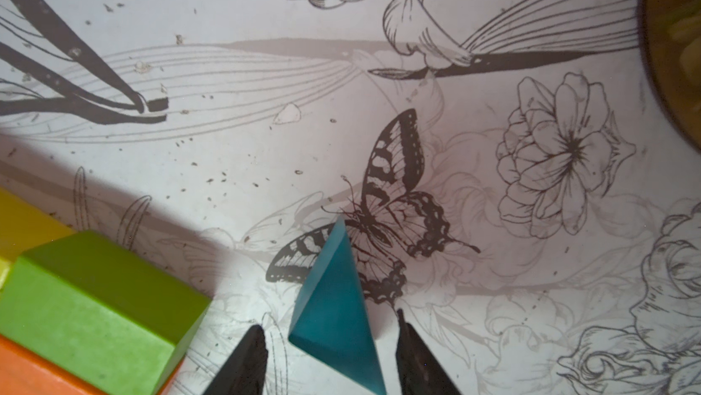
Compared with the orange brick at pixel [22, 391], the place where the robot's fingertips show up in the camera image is higher.
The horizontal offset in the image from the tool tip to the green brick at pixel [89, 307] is 8 centimeters left.
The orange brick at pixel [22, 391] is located 11 centimeters from the end effector's fingertips.
